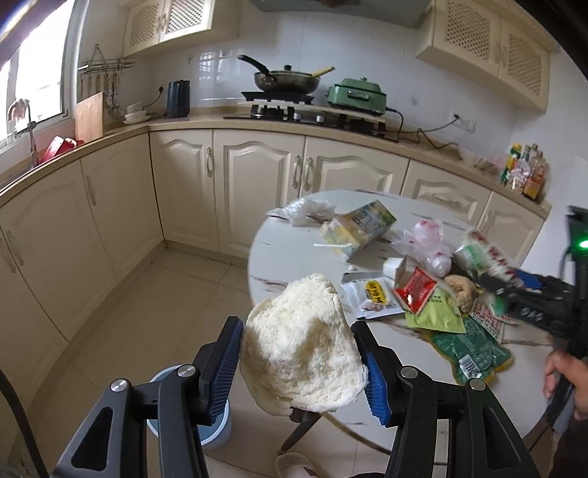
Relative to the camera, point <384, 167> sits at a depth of thirty-six inches.
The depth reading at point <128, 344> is thirty-three inches.
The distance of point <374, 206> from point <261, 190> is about thirty inches.
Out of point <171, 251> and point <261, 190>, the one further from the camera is point <171, 251>.
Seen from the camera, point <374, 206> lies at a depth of sixteen inches.
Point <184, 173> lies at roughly forty-five inches from the camera.
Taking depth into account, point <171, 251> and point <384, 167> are fifty inches apart.
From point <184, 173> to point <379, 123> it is thirty-nine inches.
